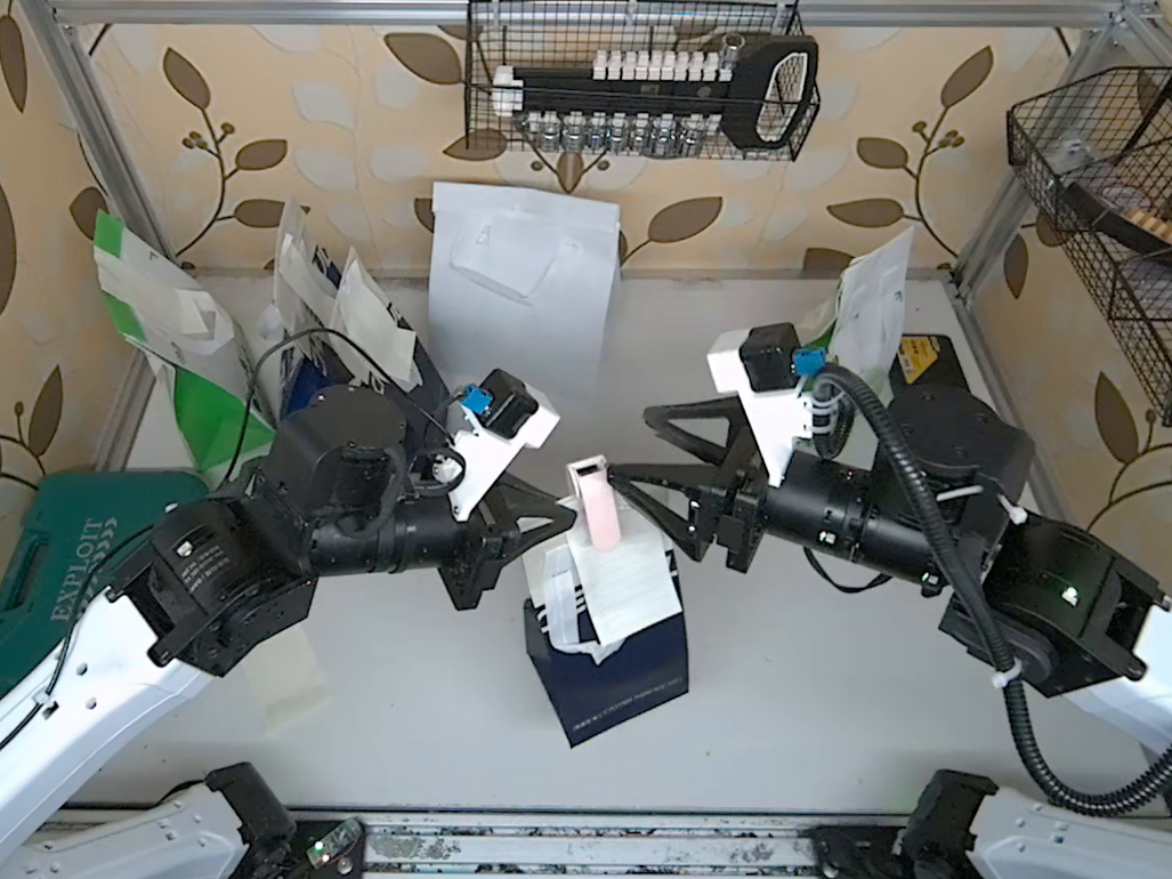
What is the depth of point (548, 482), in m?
0.58
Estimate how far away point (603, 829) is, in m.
0.78
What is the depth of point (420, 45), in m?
0.99
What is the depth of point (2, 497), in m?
0.90
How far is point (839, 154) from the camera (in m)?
1.09
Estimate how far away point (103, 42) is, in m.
1.00
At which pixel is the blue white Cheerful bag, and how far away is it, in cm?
(306, 291), 91.7 cm
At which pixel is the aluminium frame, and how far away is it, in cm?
(1142, 11), 89.8 cm
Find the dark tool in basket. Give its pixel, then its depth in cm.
(1130, 214), 76.2 cm
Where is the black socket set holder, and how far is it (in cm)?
(753, 89), 84.8 cm
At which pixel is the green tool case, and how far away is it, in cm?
(79, 524), 92.4 cm
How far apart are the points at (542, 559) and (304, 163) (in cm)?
71.7
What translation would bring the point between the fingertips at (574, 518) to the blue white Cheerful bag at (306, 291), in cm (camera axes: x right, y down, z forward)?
-27.0, -18.8, 31.3
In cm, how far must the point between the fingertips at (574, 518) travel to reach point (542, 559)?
4.0
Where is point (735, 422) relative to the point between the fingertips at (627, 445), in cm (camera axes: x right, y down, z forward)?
7.1, -1.7, -1.4
